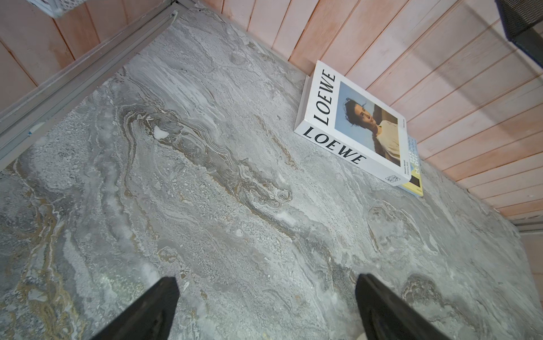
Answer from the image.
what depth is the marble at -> Around 262 mm.
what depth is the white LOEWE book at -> Around 382 mm.
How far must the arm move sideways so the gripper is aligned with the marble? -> 127 mm to the left.
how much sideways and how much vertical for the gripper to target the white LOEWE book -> 156 mm to the right / 6 mm up.
